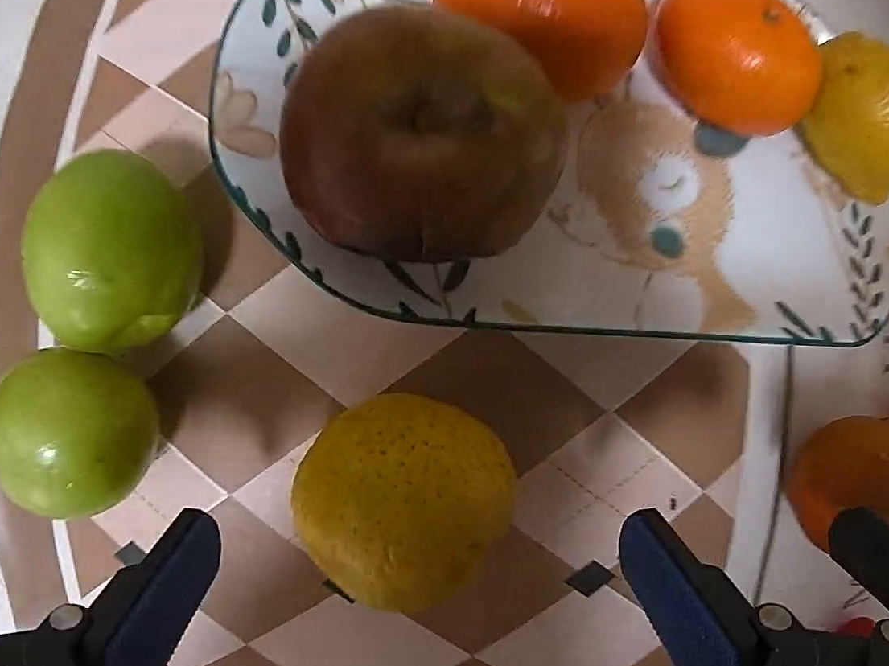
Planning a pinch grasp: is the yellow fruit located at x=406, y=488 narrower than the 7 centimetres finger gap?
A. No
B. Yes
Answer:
B
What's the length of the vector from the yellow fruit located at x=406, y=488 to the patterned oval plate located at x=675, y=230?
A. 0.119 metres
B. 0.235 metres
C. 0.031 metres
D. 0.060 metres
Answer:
A
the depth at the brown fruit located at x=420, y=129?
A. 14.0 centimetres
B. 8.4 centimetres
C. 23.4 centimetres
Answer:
B
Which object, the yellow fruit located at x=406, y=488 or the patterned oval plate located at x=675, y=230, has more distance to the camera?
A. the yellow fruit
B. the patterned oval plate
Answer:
B
